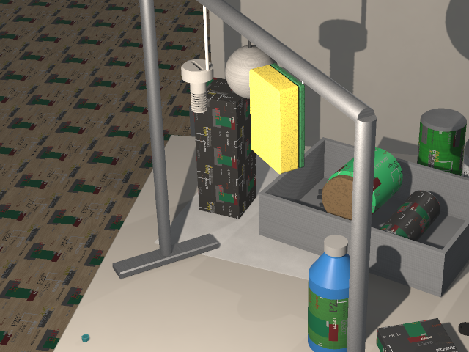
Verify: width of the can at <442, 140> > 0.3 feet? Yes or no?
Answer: No.
